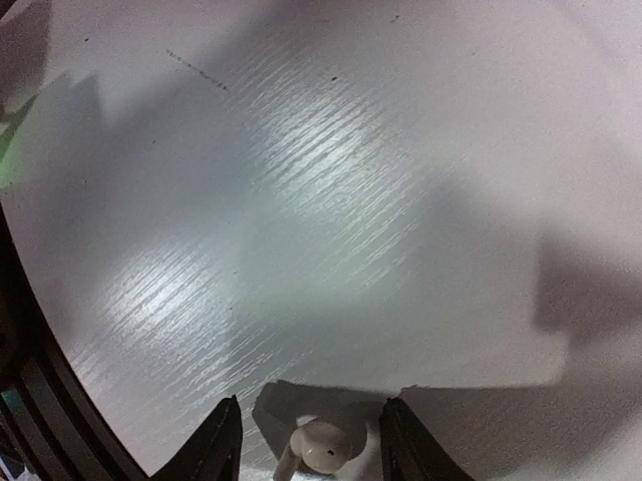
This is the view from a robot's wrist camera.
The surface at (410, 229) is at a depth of 98 mm.
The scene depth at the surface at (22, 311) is 118 mm.
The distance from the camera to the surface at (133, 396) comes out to 107 mm.
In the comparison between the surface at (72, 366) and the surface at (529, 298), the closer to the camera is the surface at (529, 298).
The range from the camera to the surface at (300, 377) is 99 mm.
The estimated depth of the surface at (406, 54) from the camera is 103 mm.
